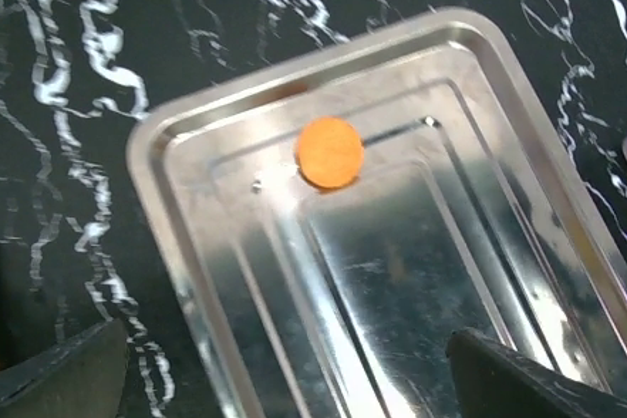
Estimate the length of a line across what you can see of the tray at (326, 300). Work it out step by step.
Physical size ≈ 25.8 cm
Edges: (220, 399), (616, 248)
Size in the image = sqrt((616 - 220)^2 + (399 - 248)^2) = 424 px
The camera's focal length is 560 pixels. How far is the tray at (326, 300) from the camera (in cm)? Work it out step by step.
Distance = focal length * physical size / size in the image = 560 * 25.8 / 424 = 34.1 cm
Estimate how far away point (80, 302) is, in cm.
32.9
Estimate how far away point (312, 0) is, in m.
0.379
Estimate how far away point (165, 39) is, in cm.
36.7
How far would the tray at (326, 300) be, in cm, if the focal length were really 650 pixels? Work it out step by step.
Distance = focal length * physical size / size in the image = 650 * 25.8 / 424 = 39.6 cm
